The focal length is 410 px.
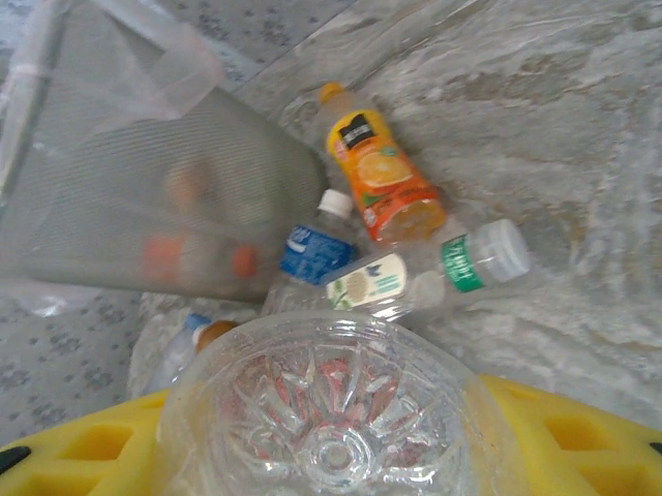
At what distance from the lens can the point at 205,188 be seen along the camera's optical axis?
335 millimetres

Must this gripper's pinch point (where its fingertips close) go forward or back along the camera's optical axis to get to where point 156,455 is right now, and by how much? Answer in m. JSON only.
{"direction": "back", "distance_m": 0.032}

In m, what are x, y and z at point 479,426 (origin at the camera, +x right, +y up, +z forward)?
(0.026, -0.032, 0.072)

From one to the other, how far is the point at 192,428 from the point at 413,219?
0.269 metres

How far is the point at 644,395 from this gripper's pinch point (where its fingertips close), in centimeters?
22.7

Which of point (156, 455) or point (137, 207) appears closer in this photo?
point (156, 455)

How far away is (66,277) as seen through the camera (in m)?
0.327

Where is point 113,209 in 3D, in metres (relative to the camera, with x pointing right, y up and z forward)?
(-0.159, 0.028, 0.291)

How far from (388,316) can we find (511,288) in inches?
3.61

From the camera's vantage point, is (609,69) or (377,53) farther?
(377,53)

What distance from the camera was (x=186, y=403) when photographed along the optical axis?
7.8 centimetres

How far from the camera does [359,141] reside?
0.358m

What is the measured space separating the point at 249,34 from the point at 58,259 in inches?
16.62

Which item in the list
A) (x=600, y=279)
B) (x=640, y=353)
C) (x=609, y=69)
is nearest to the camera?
(x=640, y=353)

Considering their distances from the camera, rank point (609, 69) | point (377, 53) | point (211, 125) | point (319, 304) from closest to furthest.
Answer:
point (609, 69) → point (211, 125) → point (319, 304) → point (377, 53)

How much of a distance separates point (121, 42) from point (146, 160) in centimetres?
7.9

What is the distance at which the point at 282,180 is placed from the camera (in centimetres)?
40.1

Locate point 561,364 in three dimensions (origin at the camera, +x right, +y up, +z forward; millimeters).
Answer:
(148, -75, 259)

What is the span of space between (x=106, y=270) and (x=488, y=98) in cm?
35.5

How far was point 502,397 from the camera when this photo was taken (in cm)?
7.9

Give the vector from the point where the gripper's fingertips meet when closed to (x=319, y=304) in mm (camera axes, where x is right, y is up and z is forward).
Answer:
(-13, -16, 280)

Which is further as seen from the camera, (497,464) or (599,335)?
(599,335)

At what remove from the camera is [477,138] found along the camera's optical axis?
34.2cm

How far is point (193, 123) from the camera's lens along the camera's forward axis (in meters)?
0.326

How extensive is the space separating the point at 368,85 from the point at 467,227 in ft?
0.722

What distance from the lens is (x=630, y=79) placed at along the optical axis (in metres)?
0.272

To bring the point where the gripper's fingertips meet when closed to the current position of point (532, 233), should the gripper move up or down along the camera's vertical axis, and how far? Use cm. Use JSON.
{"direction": "up", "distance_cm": 4.7}
